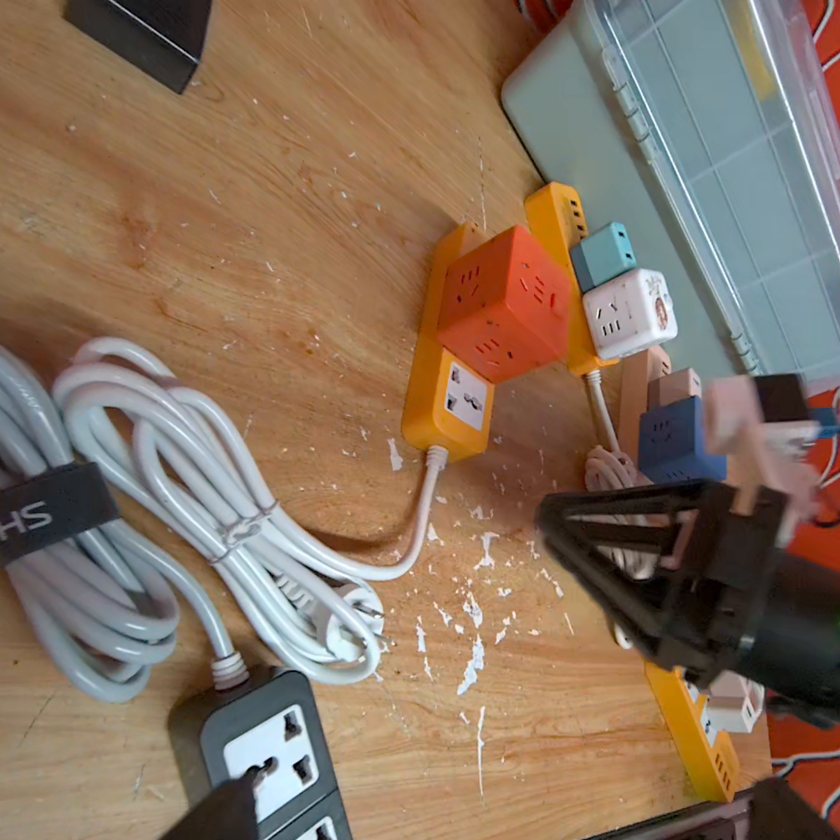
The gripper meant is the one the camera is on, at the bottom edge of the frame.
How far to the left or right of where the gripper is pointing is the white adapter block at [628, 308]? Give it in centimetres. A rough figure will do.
Right by 11 centimetres.
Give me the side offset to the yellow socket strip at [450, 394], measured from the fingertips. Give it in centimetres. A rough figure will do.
Left by 3 centimetres.
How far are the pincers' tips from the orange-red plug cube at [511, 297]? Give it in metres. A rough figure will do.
0.27 metres.
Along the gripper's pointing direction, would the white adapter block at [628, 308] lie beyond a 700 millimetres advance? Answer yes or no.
No.
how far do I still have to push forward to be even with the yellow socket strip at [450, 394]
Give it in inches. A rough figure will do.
11 inches.
